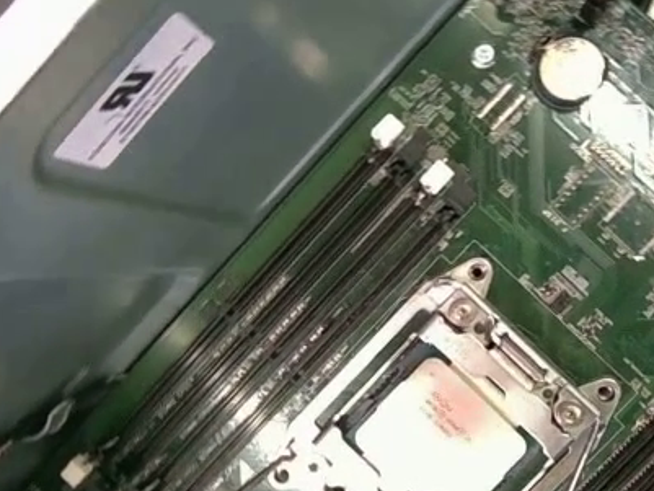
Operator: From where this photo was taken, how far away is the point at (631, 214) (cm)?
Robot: Around 19.8 centimetres.
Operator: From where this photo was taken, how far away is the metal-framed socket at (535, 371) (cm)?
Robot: Around 19.6 centimetres.
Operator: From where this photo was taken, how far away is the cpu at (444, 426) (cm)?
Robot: Around 19.9 centimetres.
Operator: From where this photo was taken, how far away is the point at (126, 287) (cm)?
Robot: Around 17.7 centimetres.
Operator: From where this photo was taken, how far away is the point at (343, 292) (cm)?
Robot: Around 21.2 centimetres.
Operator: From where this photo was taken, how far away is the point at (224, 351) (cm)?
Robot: Around 22.0 centimetres.
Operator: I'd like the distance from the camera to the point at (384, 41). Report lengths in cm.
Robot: 18.5 centimetres, roughly.
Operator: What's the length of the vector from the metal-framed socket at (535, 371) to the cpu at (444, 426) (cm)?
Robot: ~3.3 centimetres
